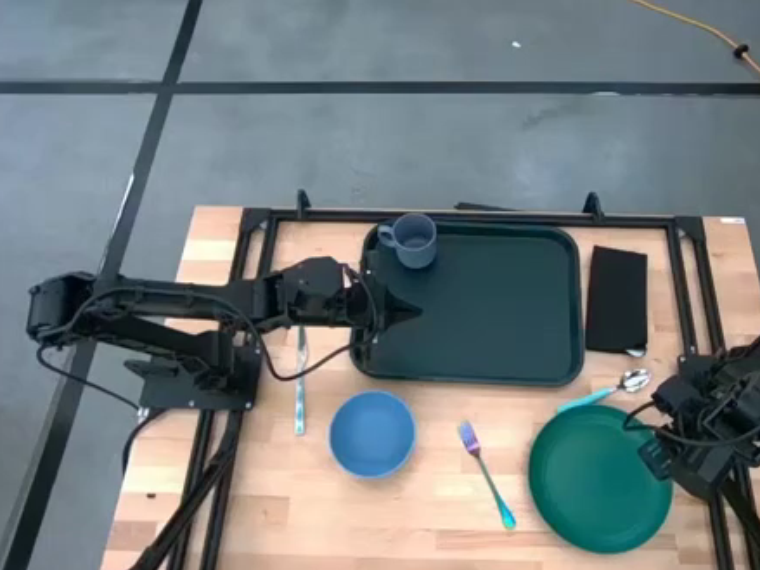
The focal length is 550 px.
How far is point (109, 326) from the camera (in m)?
0.764
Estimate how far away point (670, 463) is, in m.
0.791
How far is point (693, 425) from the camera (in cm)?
77.2
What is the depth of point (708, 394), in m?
0.841
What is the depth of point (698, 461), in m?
0.687
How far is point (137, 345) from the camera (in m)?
0.808
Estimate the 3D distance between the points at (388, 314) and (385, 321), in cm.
1.2
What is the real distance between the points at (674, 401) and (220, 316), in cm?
65.6
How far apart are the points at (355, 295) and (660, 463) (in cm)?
50.1
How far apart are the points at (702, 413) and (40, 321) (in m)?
0.873
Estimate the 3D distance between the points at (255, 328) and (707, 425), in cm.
61.9
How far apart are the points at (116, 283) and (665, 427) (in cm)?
79.1
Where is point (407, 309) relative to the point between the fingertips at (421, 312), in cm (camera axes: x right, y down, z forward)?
-2.1, -0.6, -1.5
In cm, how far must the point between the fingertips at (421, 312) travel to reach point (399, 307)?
4.1
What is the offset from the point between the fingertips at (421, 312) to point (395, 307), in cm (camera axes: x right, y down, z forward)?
-4.0, -0.8, -1.9
